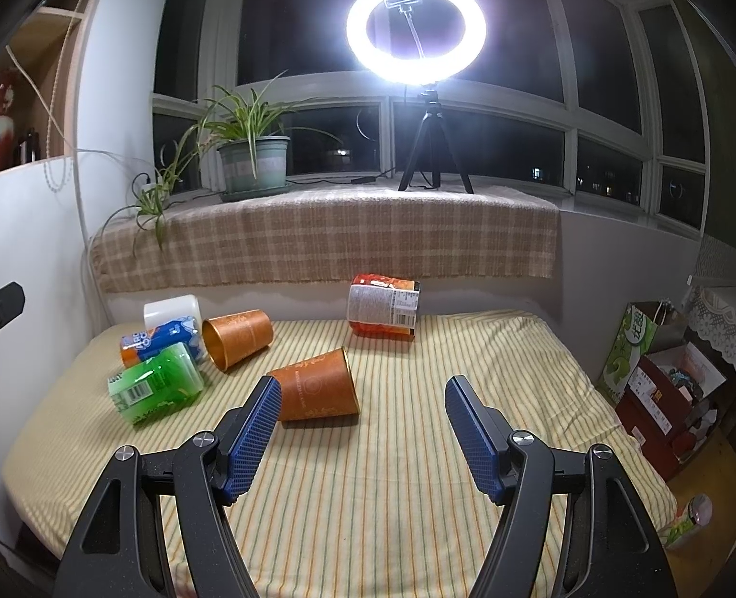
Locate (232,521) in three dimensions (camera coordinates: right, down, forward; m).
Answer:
(-0.110, 0.181, 0.169)

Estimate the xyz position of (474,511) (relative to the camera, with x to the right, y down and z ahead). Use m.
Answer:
(0.087, 0.170, 0.180)

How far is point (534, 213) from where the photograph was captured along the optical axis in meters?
0.416

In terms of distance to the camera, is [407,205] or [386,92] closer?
[407,205]

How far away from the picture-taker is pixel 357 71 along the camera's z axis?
2.899 ft

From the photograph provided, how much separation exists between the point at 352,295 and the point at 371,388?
131 millimetres

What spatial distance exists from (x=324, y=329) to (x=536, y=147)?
126.8 cm

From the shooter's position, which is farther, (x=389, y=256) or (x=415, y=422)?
(x=389, y=256)

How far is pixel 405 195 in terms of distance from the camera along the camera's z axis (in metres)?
0.423

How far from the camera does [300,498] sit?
19.9 cm

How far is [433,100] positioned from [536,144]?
96.8 centimetres

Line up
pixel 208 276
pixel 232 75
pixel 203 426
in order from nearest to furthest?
pixel 203 426 < pixel 208 276 < pixel 232 75

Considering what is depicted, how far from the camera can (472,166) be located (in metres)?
1.097

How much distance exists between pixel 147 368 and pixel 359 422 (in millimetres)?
248

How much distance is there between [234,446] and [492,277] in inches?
18.73

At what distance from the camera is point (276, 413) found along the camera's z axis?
110 millimetres

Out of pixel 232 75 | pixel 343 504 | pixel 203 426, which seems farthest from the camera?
pixel 232 75

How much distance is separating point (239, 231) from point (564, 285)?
591 mm

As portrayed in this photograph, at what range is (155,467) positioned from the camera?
0.061 m

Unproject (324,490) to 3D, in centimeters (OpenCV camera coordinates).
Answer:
(-3.6, 16.0, 20.8)

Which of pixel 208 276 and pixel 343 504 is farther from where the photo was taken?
pixel 208 276

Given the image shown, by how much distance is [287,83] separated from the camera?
889 mm

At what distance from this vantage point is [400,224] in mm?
426
